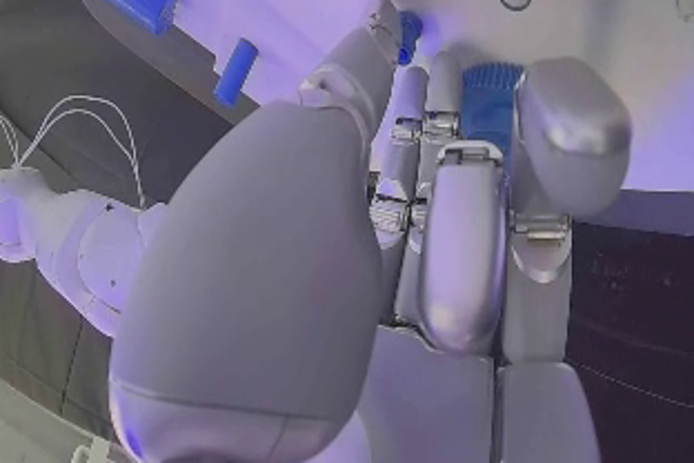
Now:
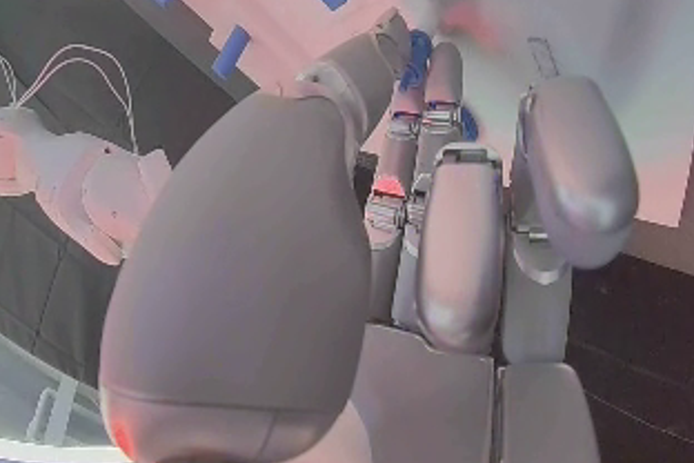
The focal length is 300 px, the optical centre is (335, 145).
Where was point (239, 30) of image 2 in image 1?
[243, 44]
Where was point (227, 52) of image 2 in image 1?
[231, 73]
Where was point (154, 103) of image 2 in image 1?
[169, 154]
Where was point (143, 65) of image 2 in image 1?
[155, 116]
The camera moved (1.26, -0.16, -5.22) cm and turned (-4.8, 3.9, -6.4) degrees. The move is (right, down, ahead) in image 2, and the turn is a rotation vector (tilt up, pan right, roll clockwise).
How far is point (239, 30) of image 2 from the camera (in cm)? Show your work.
Same point in image 1: (243, 44)
Lens distortion: too large to triangulate
Estimated depth ≈ 23.2 cm
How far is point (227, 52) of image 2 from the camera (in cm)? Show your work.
Same point in image 1: (231, 73)
Lens distortion: too large to triangulate
Estimated depth ≈ 22.9 cm
